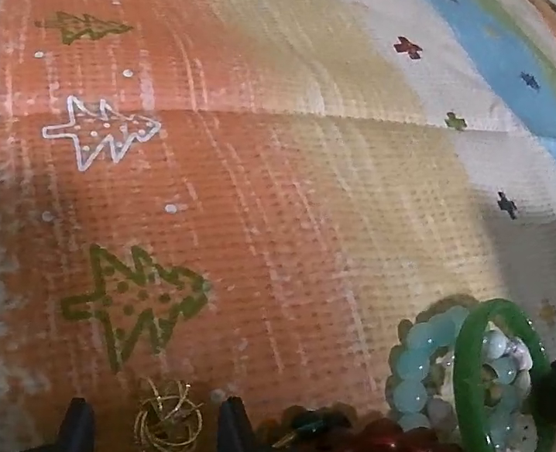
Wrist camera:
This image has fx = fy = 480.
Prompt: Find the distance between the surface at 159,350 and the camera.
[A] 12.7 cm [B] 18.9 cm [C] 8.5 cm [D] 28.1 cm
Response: A

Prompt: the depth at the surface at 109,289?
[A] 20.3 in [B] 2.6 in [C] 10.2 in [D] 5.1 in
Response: D

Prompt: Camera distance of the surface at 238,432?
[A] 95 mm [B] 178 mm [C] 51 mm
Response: A

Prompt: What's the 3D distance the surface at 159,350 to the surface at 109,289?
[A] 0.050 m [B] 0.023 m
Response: B

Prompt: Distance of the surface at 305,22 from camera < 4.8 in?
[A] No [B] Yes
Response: A

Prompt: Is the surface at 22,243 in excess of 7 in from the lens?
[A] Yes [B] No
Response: B

